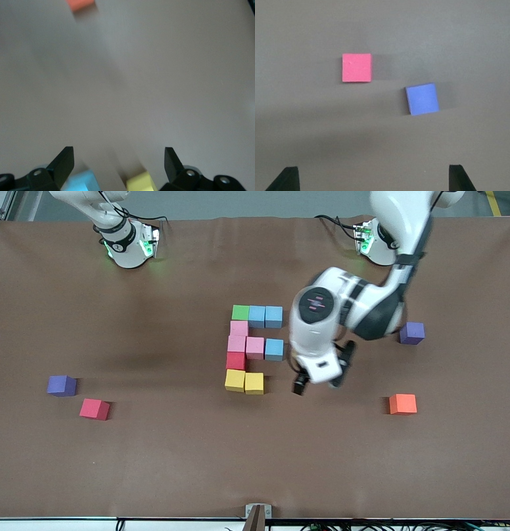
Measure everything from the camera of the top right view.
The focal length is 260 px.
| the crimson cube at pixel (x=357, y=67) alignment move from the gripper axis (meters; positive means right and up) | [-0.056, +0.039] |
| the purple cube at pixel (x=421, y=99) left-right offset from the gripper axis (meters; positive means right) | +0.078 |
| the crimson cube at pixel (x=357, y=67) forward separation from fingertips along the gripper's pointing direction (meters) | 0.378 |
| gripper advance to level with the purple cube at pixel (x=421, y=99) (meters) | 0.370 |
